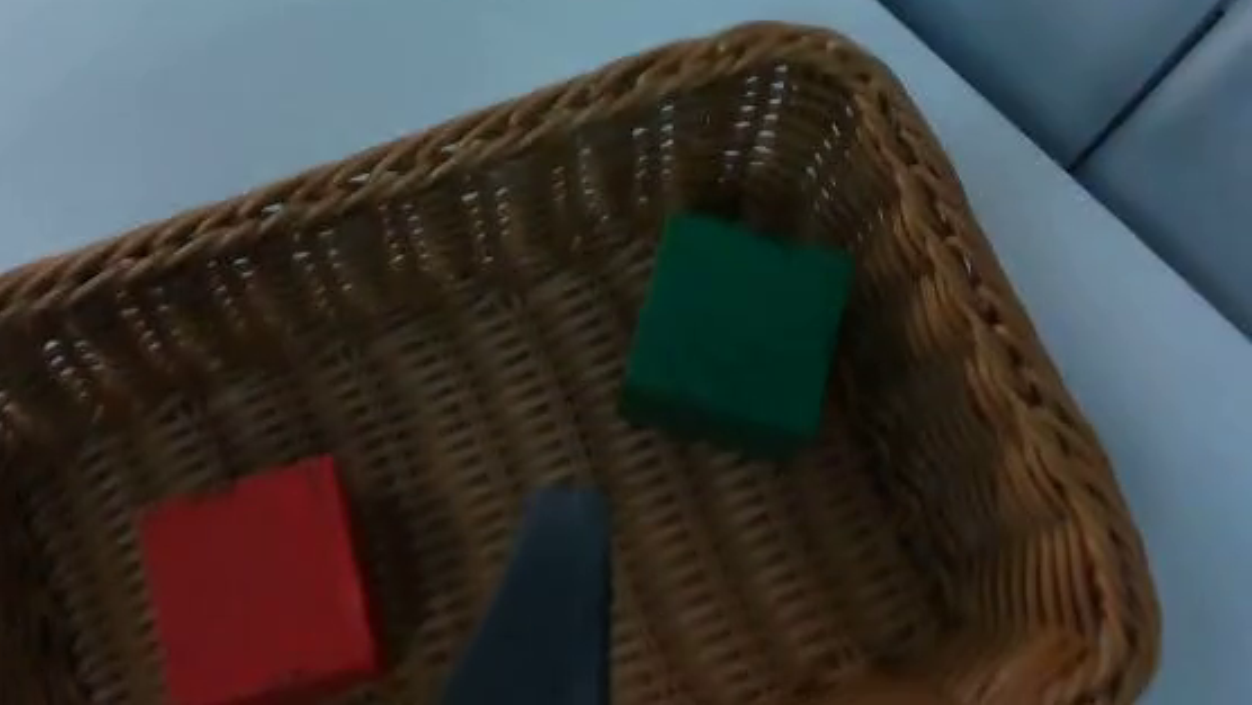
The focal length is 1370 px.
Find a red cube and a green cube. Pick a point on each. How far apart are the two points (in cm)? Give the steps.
Red cube: at (253, 575), depth ≈ 32.5 cm
Green cube: at (735, 345), depth ≈ 34.3 cm
Offset in the image plane ≈ 12.8 cm
Depth offset = 34.3 − 32.5 = 1.8 cm
Distance = √(offset in the image plane² + depth offset²) = √(12.8² + 1.8²) = 12.9 cm
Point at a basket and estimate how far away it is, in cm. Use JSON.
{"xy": [413, 309], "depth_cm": 39.8}
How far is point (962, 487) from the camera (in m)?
0.364
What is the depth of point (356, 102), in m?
0.437
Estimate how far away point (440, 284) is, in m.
0.396
